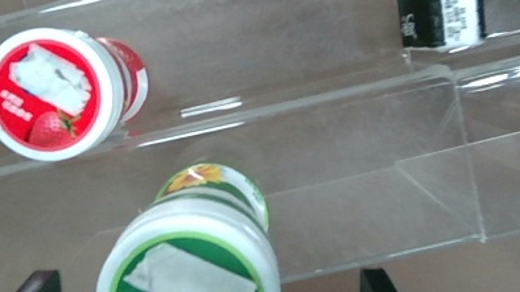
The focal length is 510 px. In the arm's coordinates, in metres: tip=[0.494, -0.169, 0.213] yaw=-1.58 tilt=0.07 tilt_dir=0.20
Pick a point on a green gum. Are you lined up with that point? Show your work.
Green gum: at (190, 288)
Spot straight below the gripper: (213, 276)
Offset right in the image: about -0.005 m
Offset up in the image: about 0.001 m
Image right, in the arm's axes = (cos(yaw), sin(yaw)) = (cos(-1.58), sin(-1.58)) = (-0.009, -1.000)
Image up, in the arm's axes = (-sin(yaw), cos(yaw)) = (1.000, -0.009)
Move = offset right * image right + offset up * image up = -0.005 * (-0.009, -1.000) + 0.001 * (1.000, -0.009) = (0.001, 0.005) m
Goal = tip + move = (0.494, -0.169) + (0.001, 0.005) = (0.495, -0.164) m
Length of the move = sqrt(0.001^2 + 0.005^2) = 0.005 m
Lined up (within 0.02 m)? 0.005 < 0.02, so yes
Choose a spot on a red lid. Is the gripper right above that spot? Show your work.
Red lid: at (45, 93)
Spot straight below the gripper: (213, 276)
Offset right in the image: about -0.070 m
Offset up in the image: about 0.055 m
Image right, in the arm's axes = (cos(yaw), sin(yaw)) = (cos(-1.58), sin(-1.58)) = (-0.009, -1.000)
Image up, in the arm's axes = (-sin(yaw), cos(yaw)) = (1.000, -0.009)
Move = offset right * image right + offset up * image up = -0.070 * (-0.009, -1.000) + 0.055 * (1.000, -0.009) = (0.056, 0.070) m
Goal = tip + move = (0.494, -0.169) + (0.056, 0.070) = (0.550, -0.099) m
Length of the move = sqrt(0.056^2 + 0.070^2) = 0.090 m
Lined up (within 0.02 m)? 0.090 >= 0.02, so no
